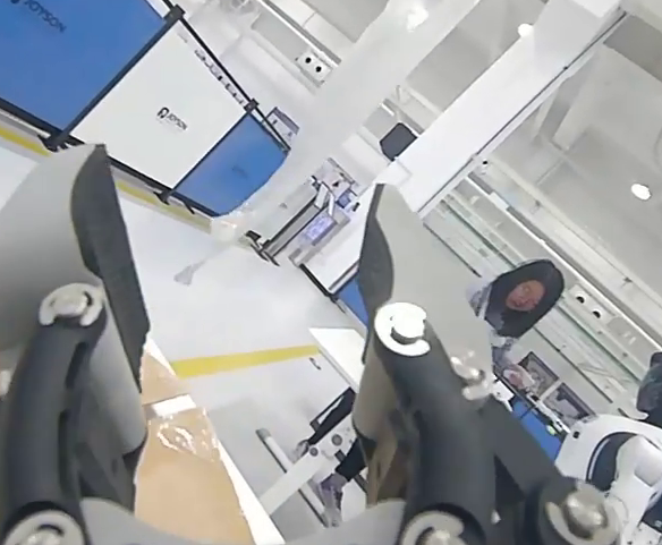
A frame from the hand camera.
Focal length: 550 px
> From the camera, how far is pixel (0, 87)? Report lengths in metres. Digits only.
2.34
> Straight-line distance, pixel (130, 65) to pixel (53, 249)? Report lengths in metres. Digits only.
3.17
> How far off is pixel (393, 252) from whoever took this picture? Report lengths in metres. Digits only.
0.11
